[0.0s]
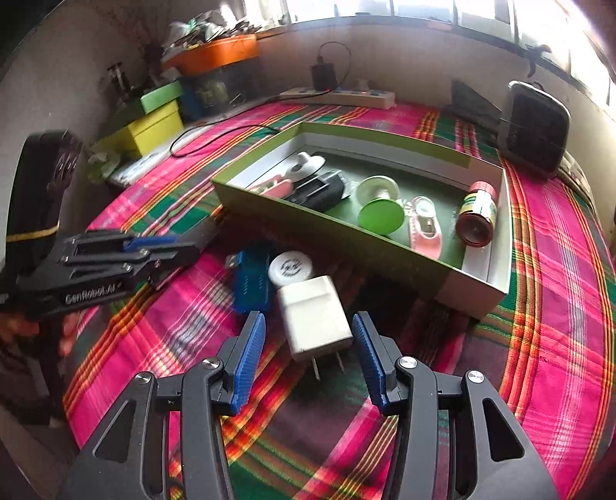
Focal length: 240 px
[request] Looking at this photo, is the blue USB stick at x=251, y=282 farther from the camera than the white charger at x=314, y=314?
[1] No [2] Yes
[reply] [2]
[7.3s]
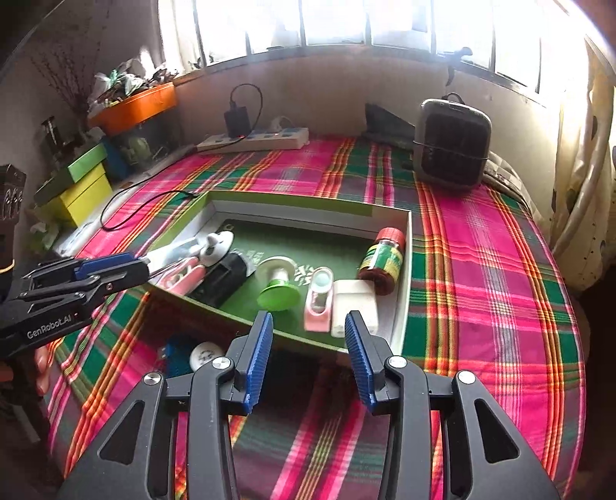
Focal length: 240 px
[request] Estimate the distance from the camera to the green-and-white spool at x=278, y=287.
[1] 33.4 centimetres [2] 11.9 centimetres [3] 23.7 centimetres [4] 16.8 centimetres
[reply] [4]
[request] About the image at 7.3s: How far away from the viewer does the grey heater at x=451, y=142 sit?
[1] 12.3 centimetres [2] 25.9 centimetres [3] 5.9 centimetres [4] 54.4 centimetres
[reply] [2]
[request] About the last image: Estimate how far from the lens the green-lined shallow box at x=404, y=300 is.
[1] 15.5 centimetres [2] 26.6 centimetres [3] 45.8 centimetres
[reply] [1]
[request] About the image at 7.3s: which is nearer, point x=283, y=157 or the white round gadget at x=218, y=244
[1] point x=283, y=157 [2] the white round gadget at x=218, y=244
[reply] [2]
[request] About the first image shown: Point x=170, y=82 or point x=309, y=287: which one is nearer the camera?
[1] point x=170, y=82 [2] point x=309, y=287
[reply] [2]
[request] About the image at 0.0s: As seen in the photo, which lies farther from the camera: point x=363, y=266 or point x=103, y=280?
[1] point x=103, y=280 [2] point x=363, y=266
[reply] [2]
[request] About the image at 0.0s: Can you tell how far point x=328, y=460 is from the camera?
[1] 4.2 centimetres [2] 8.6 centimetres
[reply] [2]
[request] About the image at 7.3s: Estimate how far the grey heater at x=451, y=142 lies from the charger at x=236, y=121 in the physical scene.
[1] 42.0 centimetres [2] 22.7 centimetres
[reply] [1]
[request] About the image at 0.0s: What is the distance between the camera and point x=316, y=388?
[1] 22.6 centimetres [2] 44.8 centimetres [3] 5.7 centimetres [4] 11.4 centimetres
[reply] [4]
